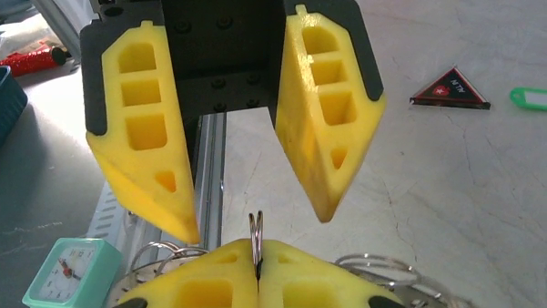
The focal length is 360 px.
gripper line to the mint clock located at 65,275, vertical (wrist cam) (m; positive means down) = +0.18
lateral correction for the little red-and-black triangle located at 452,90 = right
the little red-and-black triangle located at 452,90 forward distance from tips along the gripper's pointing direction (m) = 0.27
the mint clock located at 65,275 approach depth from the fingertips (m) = 0.15
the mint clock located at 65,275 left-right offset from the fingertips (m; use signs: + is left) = +0.16
